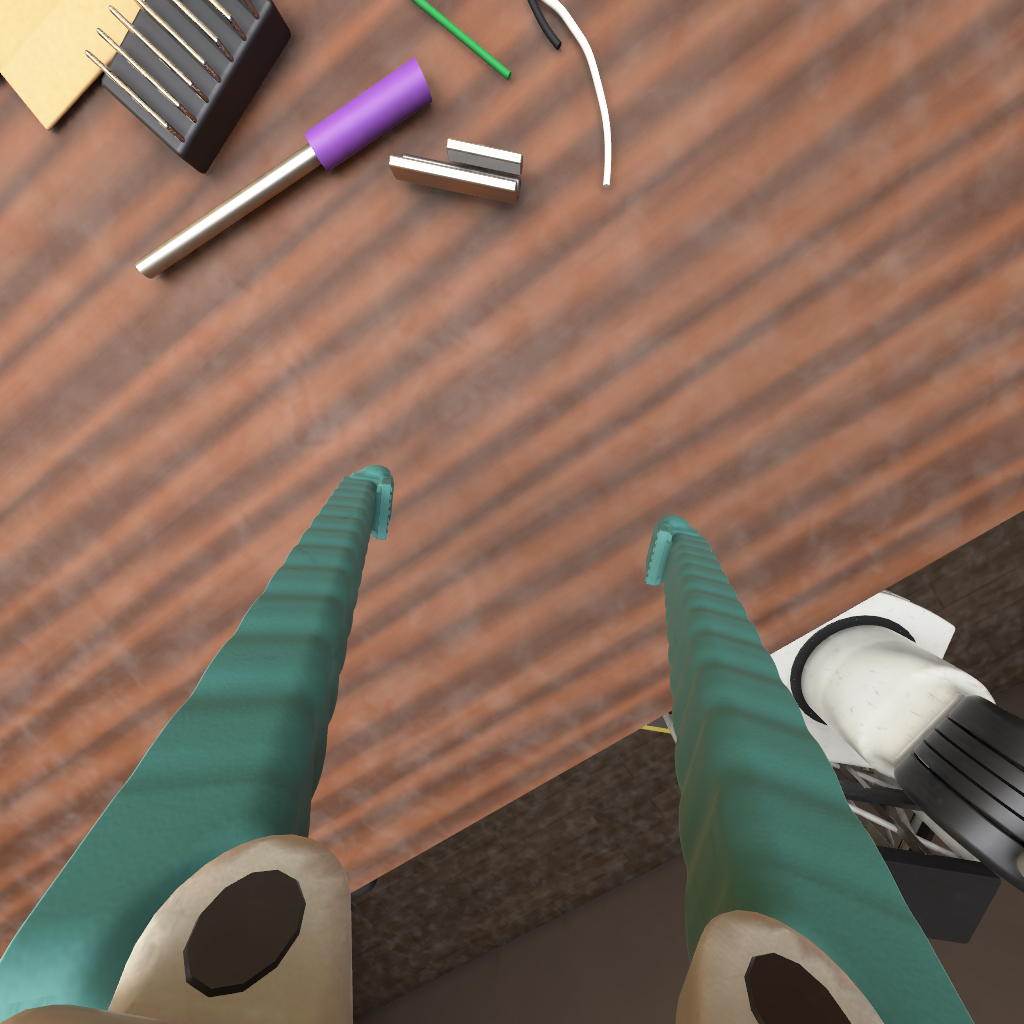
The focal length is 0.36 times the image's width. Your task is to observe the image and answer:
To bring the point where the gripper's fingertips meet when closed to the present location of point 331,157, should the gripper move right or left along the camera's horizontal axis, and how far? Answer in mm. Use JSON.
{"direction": "left", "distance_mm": 150}

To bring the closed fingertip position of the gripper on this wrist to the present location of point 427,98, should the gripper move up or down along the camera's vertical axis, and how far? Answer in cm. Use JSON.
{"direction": "up", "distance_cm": 32.7}

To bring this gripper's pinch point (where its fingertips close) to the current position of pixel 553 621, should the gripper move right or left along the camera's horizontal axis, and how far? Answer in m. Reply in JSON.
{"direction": "right", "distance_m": 0.036}

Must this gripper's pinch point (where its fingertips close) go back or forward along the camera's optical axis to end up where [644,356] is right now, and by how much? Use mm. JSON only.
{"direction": "forward", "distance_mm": 59}

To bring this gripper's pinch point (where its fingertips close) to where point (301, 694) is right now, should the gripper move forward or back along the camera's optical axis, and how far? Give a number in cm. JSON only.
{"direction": "back", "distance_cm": 22.8}

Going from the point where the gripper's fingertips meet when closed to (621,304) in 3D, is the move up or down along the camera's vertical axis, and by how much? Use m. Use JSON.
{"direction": "up", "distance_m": 0.188}

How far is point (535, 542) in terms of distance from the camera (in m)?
0.402

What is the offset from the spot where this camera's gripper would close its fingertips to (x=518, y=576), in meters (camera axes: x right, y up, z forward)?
(0.000, -0.059, 0.107)

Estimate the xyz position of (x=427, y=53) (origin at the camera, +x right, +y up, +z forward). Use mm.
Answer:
(-67, 362, 318)

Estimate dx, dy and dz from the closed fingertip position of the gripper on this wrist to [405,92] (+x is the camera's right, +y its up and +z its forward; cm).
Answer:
(-8.8, 32.3, 0.1)

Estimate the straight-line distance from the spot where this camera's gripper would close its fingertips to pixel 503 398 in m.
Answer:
0.132

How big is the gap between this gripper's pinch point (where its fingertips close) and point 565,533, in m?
0.107

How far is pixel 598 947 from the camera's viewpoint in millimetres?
1367

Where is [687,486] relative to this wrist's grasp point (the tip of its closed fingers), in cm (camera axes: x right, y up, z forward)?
(16.1, 3.1, 8.3)

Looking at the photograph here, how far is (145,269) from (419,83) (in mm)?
270

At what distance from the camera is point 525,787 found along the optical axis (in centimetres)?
46.5

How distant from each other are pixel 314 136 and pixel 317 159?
0.56 inches

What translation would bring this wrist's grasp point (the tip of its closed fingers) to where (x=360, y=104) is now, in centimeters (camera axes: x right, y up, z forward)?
(-12.2, 31.5, 0.2)

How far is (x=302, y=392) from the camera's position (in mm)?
377

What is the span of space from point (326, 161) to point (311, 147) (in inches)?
0.47
